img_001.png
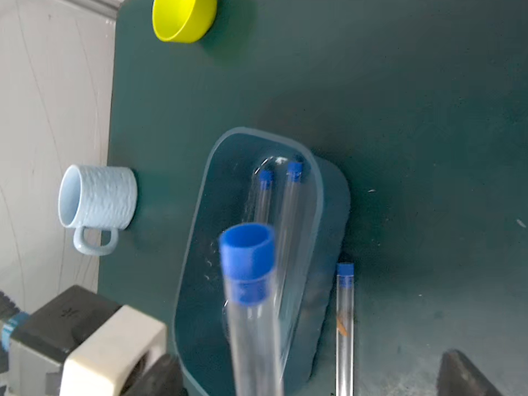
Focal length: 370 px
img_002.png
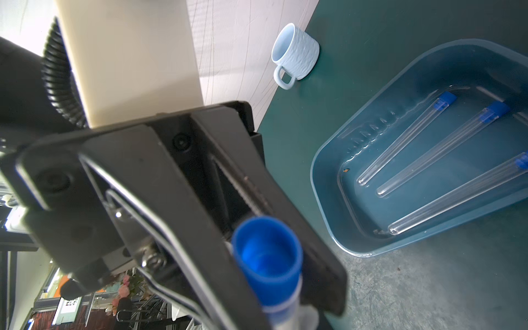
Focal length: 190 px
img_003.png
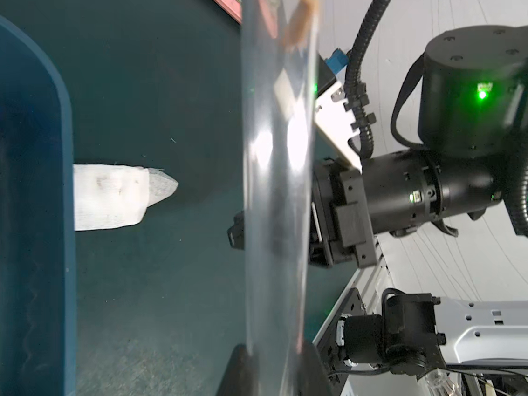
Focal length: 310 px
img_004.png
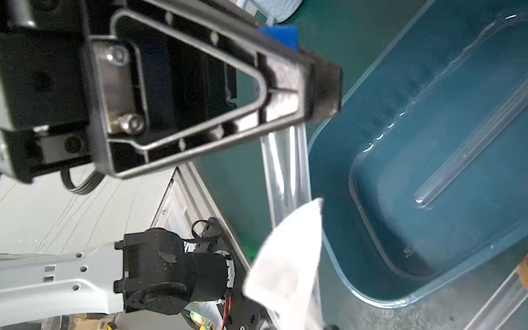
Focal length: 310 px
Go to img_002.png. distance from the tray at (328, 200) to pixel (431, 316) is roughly 6.5 inches
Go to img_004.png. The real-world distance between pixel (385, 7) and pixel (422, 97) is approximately 5.2 inches.
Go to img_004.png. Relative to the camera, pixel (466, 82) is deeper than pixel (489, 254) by 3.5 inches.
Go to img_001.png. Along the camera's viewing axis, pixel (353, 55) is 14.2 inches out.
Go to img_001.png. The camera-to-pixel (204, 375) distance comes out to 15.2 inches.
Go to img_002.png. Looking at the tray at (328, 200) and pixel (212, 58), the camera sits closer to the tray at (328, 200).
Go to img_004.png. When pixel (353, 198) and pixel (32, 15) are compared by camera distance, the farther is pixel (353, 198).
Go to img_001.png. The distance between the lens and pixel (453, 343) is 10.9 inches.
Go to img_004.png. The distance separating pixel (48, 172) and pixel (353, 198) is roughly 10.1 inches.
